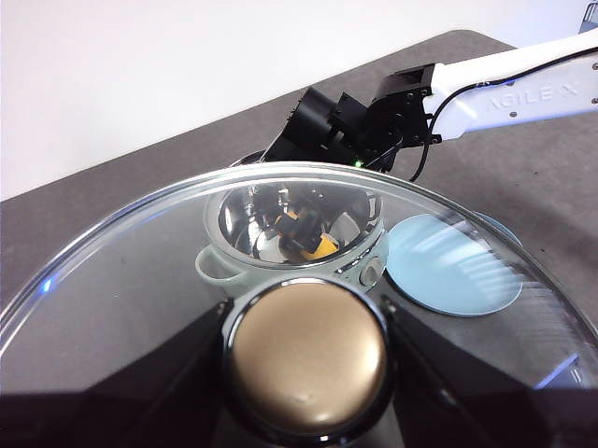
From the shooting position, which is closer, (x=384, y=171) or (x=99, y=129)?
(x=384, y=171)

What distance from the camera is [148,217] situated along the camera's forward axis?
202mm

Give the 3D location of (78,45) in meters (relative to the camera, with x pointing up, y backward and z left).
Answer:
(0.309, -0.731, 0.390)

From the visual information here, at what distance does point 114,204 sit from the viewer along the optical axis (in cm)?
78.6

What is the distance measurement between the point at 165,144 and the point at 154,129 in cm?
3.7

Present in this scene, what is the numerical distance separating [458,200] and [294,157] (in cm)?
36.0

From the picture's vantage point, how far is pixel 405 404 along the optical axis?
0.103 m

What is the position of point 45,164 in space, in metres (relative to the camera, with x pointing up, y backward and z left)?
(0.115, -0.818, 0.500)

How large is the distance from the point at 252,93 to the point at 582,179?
67.9 cm

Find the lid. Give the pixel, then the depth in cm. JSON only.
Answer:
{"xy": [280, 280], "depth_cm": 11.1}

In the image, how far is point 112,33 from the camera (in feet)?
2.455

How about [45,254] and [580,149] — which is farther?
[580,149]

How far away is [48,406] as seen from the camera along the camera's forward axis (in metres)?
0.056

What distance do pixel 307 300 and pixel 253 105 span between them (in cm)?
93.8

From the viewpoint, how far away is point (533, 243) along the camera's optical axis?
25.35 inches

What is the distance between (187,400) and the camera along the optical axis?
0.091 metres

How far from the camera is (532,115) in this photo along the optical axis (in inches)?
16.03
